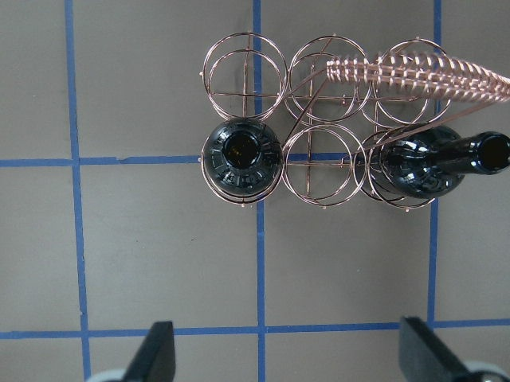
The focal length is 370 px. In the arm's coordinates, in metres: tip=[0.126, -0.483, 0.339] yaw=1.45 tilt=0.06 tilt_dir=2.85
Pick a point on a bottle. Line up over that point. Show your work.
Bottle: at (424, 165)
Going straight down, the gripper lands at: (264, 225)
Gap right in the picture ≈ 0.136 m
Gap up in the picture ≈ 0.074 m
Picture right, in the arm's axes = (cos(yaw), sin(yaw)) = (cos(1.45), sin(1.45)) = (0.121, 0.993)
Picture up, in the arm's axes = (-sin(yaw), cos(yaw)) = (-0.993, 0.121)
Move = gap right × picture right + gap up × picture up = 0.136 × (0.121, 0.993) + 0.074 × (-0.993, 0.121) = (-0.057, 0.144) m
Goal = tip + move = (0.126, -0.483) + (-0.057, 0.144) = (0.069, -0.339) m
Distance to move = √((-0.057)² + 0.144²) = 0.155 m
Lined up before moving (within 0.02 m)? 0.155 ≥ 0.02, so no
